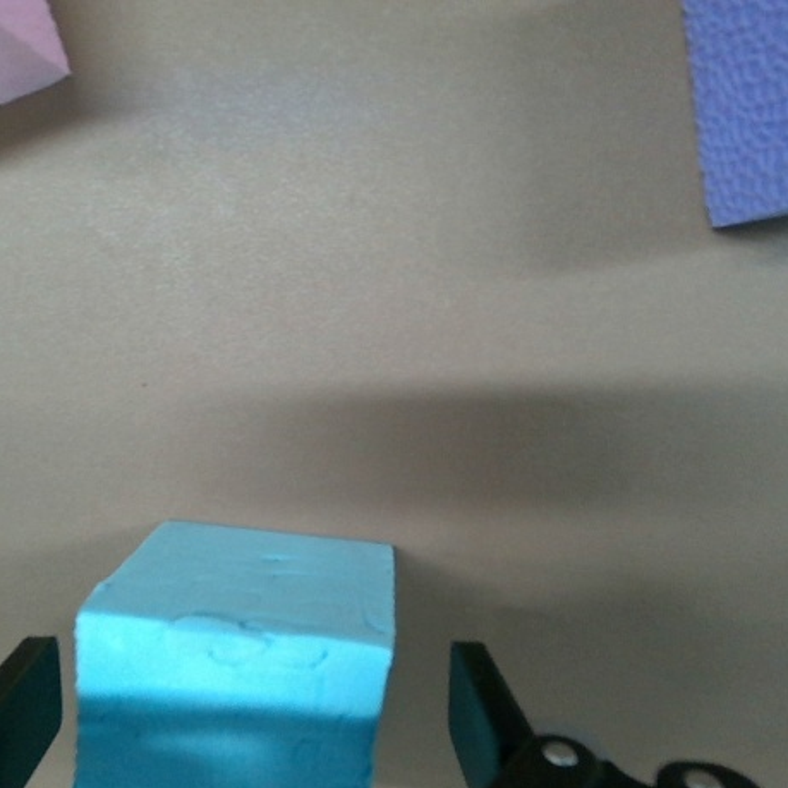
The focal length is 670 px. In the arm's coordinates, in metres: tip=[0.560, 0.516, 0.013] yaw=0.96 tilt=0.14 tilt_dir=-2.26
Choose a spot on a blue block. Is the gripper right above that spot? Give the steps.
Blue block: pixel (234, 648)
Going straight down, the gripper lands at: (260, 656)
Error right in the picture ≈ 0.001 m
Error up in the picture ≈ 0.018 m
Picture right, in the arm's axes = (cos(yaw), sin(yaw)) = (cos(0.96), sin(0.96)) = (0.574, 0.819)
Picture up, in the arm's axes = (-sin(yaw), cos(yaw)) = (-0.819, 0.574)
Move = error right × picture right + error up × picture up = 0.001 × (0.574, 0.819) + 0.018 × (-0.819, 0.574) = (-0.014, 0.011) m
Target = tip + move = (0.560, 0.516) + (-0.014, 0.011) = (0.546, 0.527) m
Length of the move = √((-0.014)² + 0.011²) = 0.018 m
Lined up (within 0.02 m)? 0.018 < 0.02, so yes
